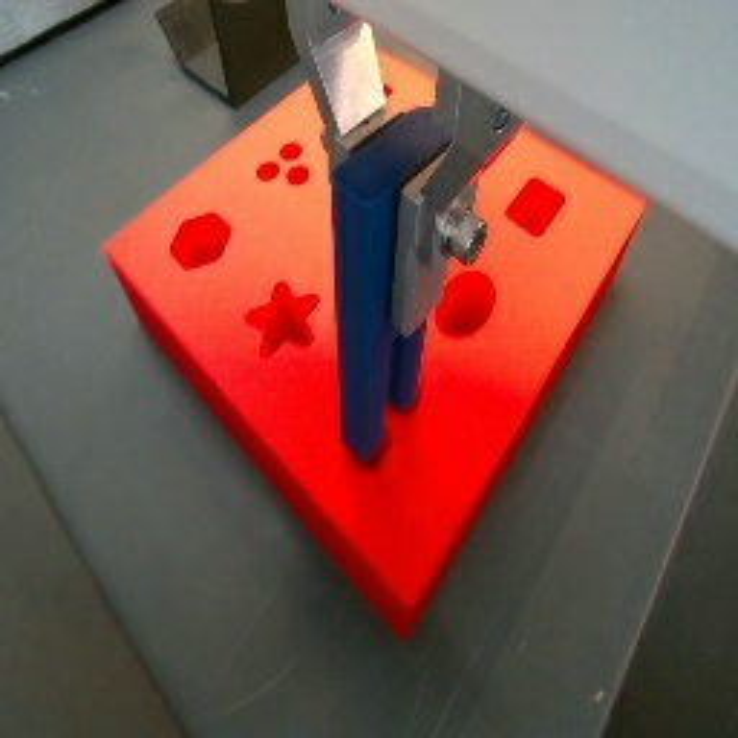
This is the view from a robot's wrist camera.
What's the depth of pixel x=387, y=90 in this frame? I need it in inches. 12.7
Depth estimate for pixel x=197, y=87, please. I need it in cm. 42.6
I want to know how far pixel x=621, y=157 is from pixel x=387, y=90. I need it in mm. 291
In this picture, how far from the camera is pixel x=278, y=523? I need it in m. 0.237
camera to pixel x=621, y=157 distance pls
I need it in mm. 63
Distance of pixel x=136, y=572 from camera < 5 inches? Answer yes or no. No.
